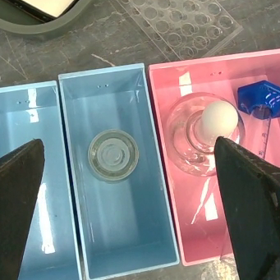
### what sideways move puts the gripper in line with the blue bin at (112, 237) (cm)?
left: 1.8 cm

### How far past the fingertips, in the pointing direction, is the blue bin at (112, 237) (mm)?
22 mm

